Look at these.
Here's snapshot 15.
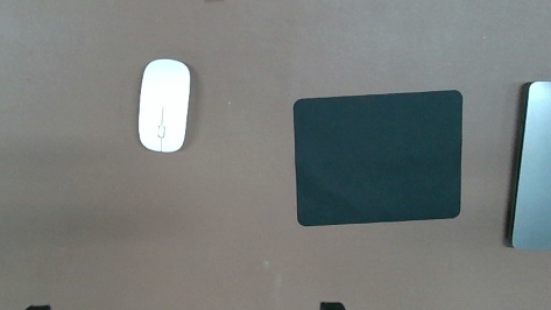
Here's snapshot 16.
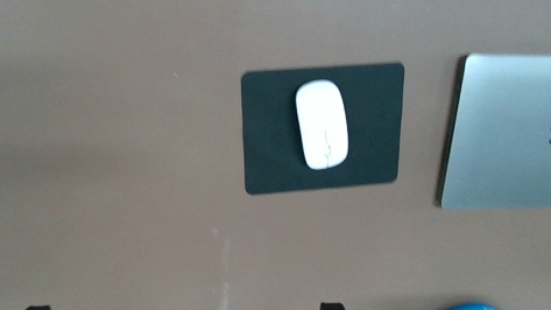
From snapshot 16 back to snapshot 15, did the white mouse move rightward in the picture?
No.
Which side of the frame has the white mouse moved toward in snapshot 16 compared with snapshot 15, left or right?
Right.
